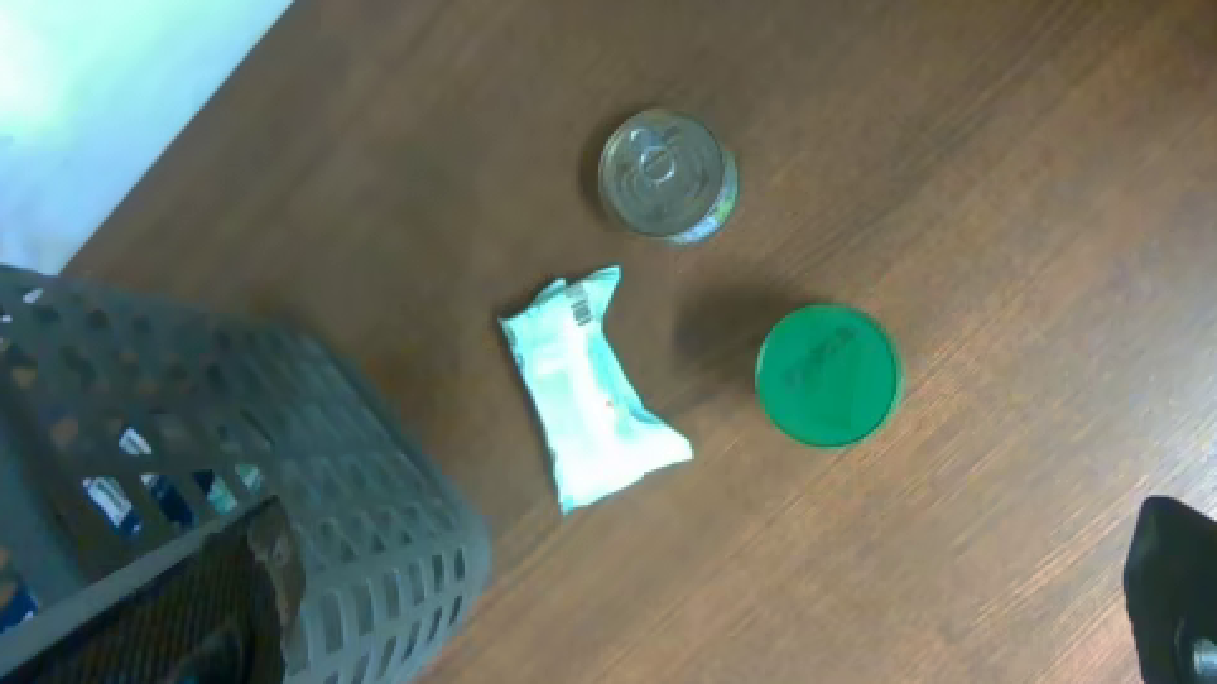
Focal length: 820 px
(1) Estimate depth: the round silver tin can.
Solution: Approx. 18 in
(2) How far does the camera sit from the green-lidded jar?
Solution: Approx. 15 in
(3) What's the round silver tin can's width?
Solution: Approx. 3 in
(4) For a 1 in opening, is the green-lidded jar narrow enough? Reply YES or NO.
Solution: NO
